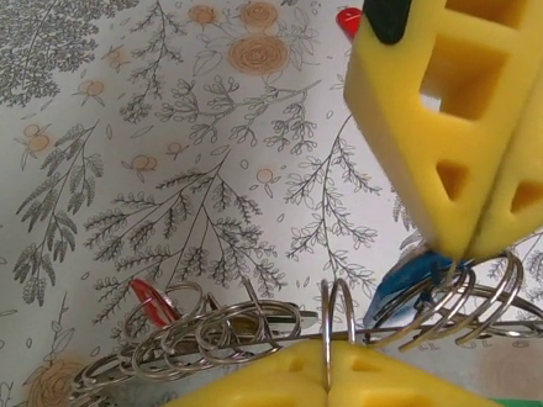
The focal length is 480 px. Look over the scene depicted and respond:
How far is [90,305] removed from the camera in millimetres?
234

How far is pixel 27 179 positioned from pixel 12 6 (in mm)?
153

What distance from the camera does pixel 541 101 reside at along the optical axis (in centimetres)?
6.3

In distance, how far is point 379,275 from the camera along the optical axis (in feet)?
0.773

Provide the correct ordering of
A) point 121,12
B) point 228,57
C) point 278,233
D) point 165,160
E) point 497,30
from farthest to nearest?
point 121,12 → point 228,57 → point 165,160 → point 278,233 → point 497,30

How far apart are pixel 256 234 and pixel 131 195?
71 mm

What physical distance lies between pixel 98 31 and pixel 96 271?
0.177 metres

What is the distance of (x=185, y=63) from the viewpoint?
0.314m

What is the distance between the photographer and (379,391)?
7.1 centimetres

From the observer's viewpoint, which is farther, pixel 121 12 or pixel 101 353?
pixel 121 12

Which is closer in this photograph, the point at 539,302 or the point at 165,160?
the point at 539,302

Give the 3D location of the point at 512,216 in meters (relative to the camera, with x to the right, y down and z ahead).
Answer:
(0.036, 0.002, 0.069)

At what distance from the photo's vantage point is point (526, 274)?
23.3 centimetres

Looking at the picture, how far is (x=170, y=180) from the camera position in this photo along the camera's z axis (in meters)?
0.268

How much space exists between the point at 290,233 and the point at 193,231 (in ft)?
0.164

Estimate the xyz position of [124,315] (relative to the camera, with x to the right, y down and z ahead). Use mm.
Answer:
(-68, 51, 230)

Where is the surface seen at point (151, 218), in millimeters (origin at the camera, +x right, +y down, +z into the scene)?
(-62, 8, 256)

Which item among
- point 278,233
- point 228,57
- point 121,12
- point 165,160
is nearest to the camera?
point 278,233

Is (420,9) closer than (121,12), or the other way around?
(420,9)

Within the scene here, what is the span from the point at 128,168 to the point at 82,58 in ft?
0.319

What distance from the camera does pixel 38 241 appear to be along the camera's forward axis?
0.824 feet

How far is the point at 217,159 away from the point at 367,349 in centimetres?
20.1

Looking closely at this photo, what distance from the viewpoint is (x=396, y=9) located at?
62 millimetres
